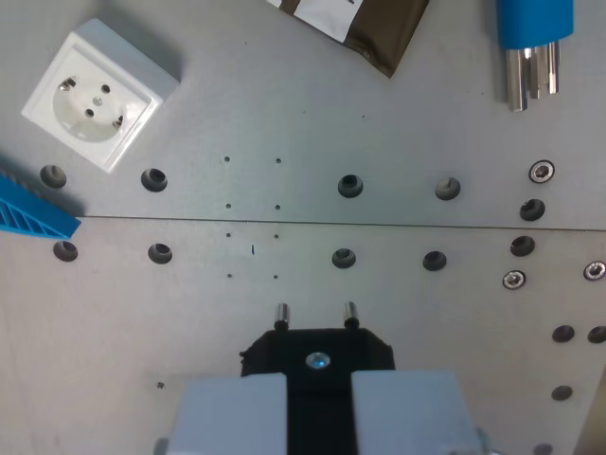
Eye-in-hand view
point (10,116) depth value: 15.1 inches
camera depth of point (348,139): 15.6 inches
farther one between point (349,211) and point (98,23): point (349,211)
real distance point (131,26) to point (349,211): 7.5 inches
camera range to point (26,264): 17.1 inches
Euclidean distance point (10,116) to point (348,139): 8.9 inches
point (131,26) observed depth: 14.1 inches
